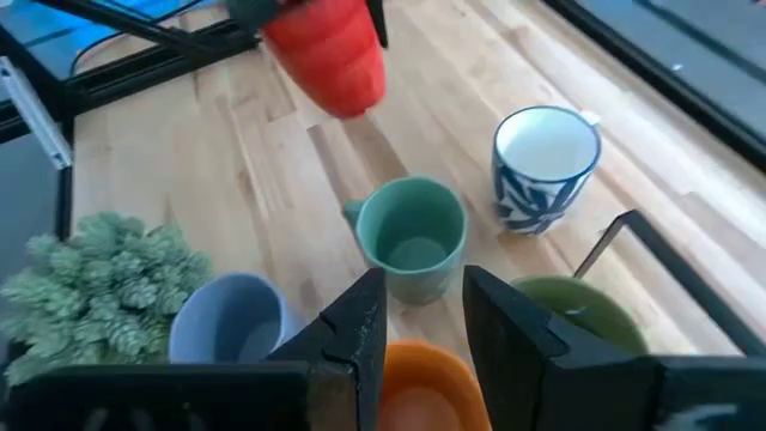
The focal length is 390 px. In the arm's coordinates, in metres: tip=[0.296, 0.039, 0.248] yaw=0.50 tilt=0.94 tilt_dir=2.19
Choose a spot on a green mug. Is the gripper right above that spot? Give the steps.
Green mug: pixel (563, 293)
Going straight down, the gripper lands at: (448, 374)
Error right in the image ≈ 0.076 m
Error up in the image ≈ 0.049 m
Image right, in the arm's axes = (cos(yaw), sin(yaw)) = (cos(0.50), sin(0.50)) = (0.878, 0.479)
Image up, in the arm's axes = (-sin(yaw), cos(yaw)) = (-0.479, 0.878)
Move = error right · image right + error up · image up = 0.076 · (0.878, 0.479) + 0.049 · (-0.479, 0.878) = (0.043, 0.079) m
New position = tip + move = (0.296, 0.039) + (0.043, 0.079) = (0.339, 0.118) m
Length of the move = √(0.043² + 0.079²) = 0.090 m
Lined up (within 0.02 m)? 0.090 ≥ 0.02, so no
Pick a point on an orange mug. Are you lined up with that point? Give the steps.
Orange mug: pixel (432, 400)
Going straight down, the gripper lands at: (448, 374)
Error right in the image ≈ -0.014 m
Error up in the image ≈ -0.004 m
Image right, in the arm's axes = (cos(yaw), sin(yaw)) = (cos(0.50), sin(0.50)) = (0.878, 0.479)
Image up, in the arm's axes = (-sin(yaw), cos(yaw)) = (-0.479, 0.878)
Move = error right · image right + error up · image up = -0.014 · (0.878, 0.479) + (-0.004) · (-0.479, 0.878) = (-0.010, -0.010) m
New position = tip + move = (0.296, 0.039) + (-0.010, -0.010) = (0.286, 0.029) m
Length of the move = √((-0.010)² + (-0.010)²) = 0.014 m
Lined up (within 0.02 m)? 0.014 < 0.02, so yes
